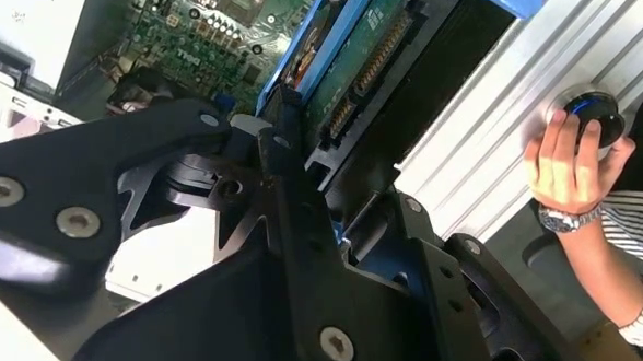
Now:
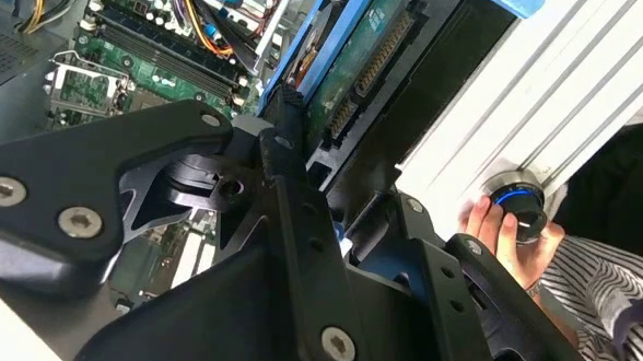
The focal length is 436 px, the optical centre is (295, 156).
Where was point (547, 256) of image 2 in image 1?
[615, 172]
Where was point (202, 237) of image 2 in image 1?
hidden
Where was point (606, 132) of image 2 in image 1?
out of view
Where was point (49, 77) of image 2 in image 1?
out of view
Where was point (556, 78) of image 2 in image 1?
out of view
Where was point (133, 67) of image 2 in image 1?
out of view
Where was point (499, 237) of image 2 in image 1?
[577, 143]
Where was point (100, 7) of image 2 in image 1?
out of view
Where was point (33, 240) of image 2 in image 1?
on the gripper
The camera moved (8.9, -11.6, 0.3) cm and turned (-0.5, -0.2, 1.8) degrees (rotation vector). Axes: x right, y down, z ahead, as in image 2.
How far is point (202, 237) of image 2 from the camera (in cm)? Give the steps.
Match in image 1: hidden, so can't triangulate
Estimated depth ≈ 52.2 cm
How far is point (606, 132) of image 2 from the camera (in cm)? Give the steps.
Match in image 1: out of view, so can't triangulate
Estimated depth ≈ 46.6 cm
